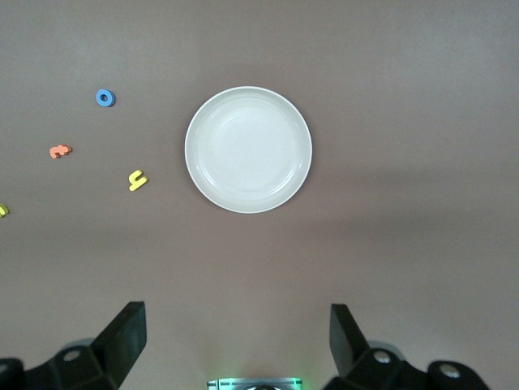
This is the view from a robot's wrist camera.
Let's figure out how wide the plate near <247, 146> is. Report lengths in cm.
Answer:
19.8 centimetres wide.
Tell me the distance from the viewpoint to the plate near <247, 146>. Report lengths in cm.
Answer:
50.7 centimetres or so.
